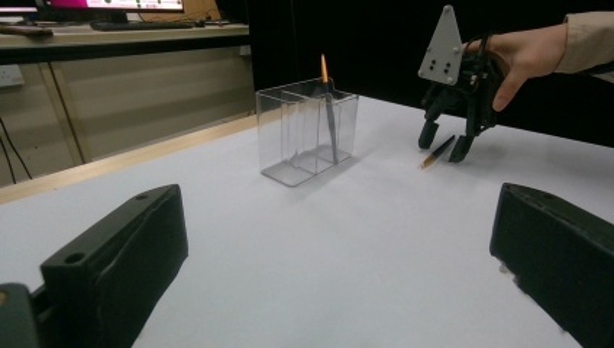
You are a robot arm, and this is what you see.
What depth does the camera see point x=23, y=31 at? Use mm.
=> 1056 mm or so.
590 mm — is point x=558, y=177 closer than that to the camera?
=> yes
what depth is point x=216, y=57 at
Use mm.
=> Depth: 1734 mm.
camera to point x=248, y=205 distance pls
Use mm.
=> 326 mm or so.
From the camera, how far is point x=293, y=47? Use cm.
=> It's 154.5 cm away.
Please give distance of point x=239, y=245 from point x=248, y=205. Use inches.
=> I'd say 2.5 in.
